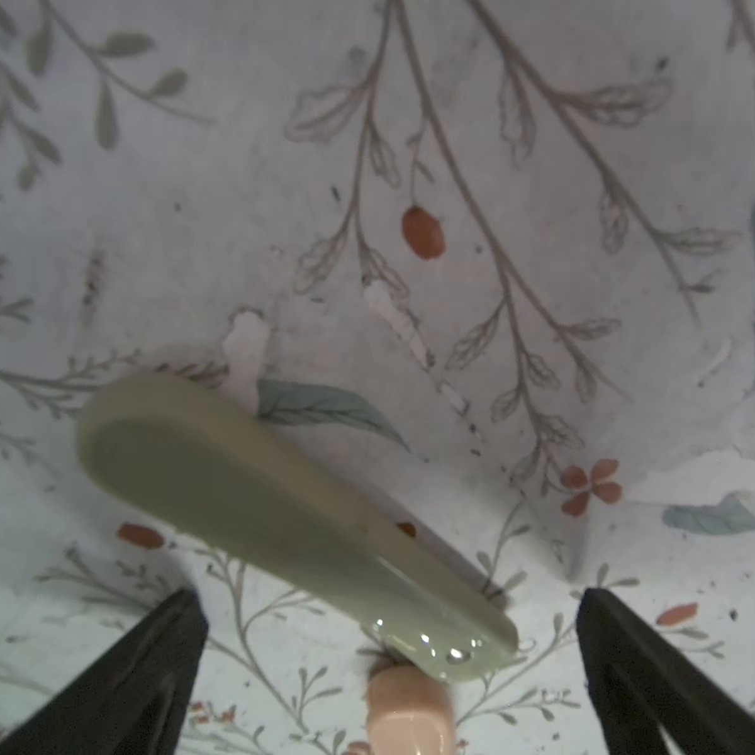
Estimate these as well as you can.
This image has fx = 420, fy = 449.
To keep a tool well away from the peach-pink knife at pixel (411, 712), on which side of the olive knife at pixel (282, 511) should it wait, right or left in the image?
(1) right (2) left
(2) left
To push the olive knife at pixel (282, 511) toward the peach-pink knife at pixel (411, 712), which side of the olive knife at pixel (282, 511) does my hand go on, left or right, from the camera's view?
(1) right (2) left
(2) left
